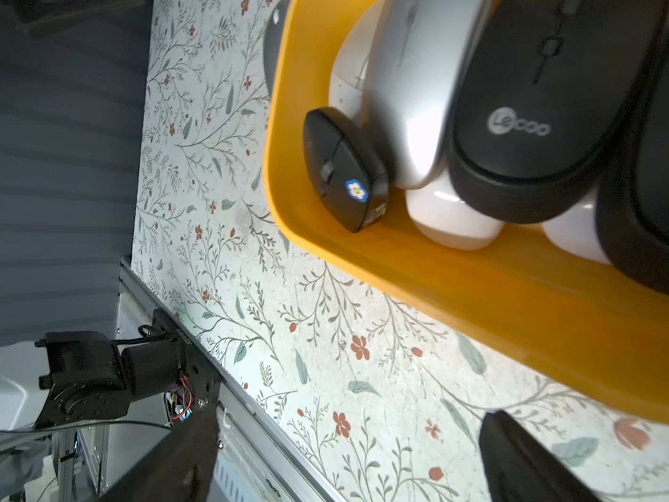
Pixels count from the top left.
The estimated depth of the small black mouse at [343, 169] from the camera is 0.153 m.
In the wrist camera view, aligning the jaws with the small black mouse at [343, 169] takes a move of 0.006 m left and 0.050 m up.
